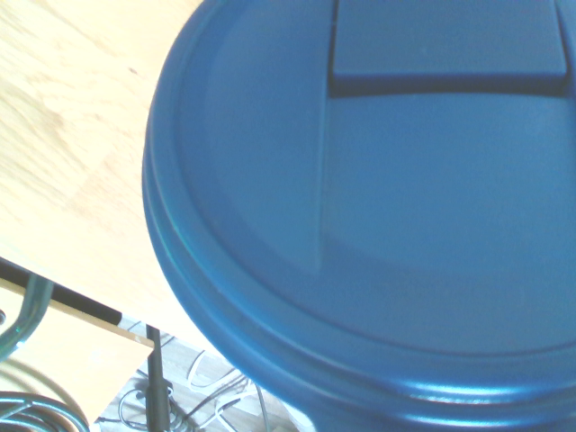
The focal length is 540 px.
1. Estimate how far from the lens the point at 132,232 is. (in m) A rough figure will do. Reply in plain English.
In camera coordinates, the point at 132,232 has a depth of 0.37 m.
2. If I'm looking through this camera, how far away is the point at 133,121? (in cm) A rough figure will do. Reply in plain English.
The camera is separated from the point at 133,121 by 33 cm.
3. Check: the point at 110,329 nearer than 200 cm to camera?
yes
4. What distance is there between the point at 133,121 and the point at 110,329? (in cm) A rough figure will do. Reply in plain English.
The direct distance between the point at 133,121 and the point at 110,329 works out to 36 cm.
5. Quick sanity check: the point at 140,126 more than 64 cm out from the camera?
no
